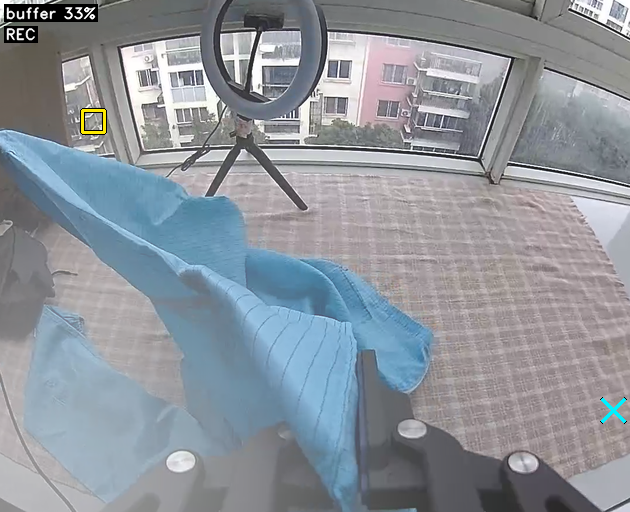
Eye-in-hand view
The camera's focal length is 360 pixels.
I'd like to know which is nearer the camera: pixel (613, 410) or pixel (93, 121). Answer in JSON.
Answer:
{"result": "pixel (613, 410)"}
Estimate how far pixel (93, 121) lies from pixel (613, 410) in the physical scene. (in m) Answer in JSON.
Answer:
{"result_m": 1.317}
